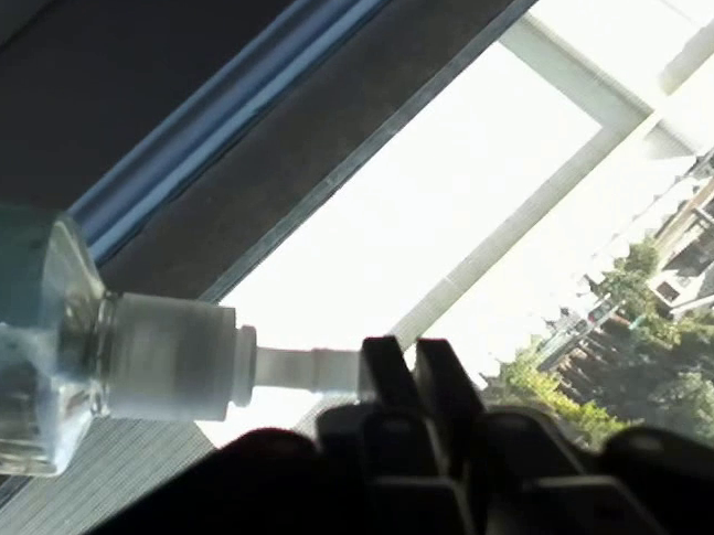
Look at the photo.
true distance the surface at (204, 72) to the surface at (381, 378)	5 inches
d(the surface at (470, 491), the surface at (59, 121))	6 inches
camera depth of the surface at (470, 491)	5 inches
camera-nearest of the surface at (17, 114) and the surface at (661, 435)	The surface at (661, 435)
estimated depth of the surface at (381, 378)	6 inches
